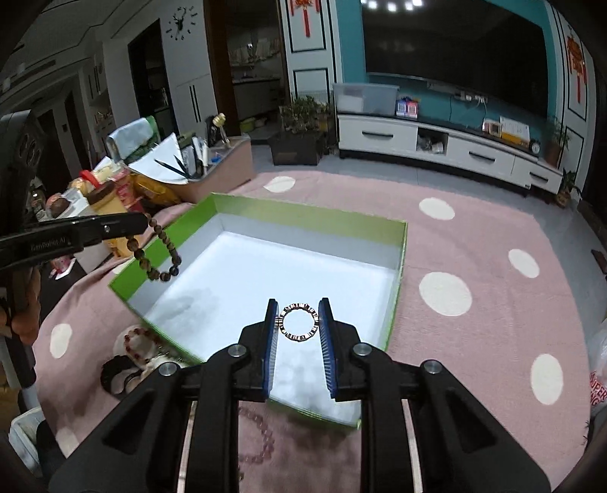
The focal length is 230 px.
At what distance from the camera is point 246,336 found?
0.300 ft

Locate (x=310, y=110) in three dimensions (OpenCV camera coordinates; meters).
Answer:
(0.084, -1.106, 1.680)

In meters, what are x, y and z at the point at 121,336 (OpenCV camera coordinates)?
(-0.233, 0.118, 0.221)

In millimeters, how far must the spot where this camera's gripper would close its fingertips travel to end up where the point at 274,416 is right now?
115

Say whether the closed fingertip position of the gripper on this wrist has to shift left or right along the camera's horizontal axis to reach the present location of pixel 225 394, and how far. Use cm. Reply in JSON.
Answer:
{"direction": "left", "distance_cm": 2.4}

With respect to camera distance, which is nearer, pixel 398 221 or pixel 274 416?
pixel 274 416

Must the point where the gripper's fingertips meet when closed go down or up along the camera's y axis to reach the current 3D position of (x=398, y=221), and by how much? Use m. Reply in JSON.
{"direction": "up", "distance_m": 0.063}

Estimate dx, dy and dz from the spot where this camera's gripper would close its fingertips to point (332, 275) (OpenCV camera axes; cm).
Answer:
(3.8, -0.1, 15.1)

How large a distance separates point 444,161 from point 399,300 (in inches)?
65.49

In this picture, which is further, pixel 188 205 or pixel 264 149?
pixel 264 149

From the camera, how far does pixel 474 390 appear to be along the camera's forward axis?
143 millimetres

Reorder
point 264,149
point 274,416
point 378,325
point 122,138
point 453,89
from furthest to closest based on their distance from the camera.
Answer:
point 264,149
point 453,89
point 122,138
point 378,325
point 274,416

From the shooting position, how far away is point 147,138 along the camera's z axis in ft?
1.661

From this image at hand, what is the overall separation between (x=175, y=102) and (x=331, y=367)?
3312 millimetres

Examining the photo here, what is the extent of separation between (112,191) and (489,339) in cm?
57.9

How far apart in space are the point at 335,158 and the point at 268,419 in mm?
1889

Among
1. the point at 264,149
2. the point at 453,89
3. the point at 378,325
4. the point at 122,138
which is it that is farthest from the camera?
the point at 264,149

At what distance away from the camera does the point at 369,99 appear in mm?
1397

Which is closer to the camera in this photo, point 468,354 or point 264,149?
point 468,354

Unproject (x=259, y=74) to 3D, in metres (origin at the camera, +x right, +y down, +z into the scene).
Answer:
(-0.712, -2.992, 3.206)

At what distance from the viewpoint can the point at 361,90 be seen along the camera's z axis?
136.5 cm

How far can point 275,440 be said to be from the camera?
0.142 meters

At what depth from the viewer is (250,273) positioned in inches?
11.57

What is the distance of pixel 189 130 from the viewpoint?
2507 mm

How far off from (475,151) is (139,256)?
190.7cm

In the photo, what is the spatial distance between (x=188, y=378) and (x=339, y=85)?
183.4 cm

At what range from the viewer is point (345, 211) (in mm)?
259
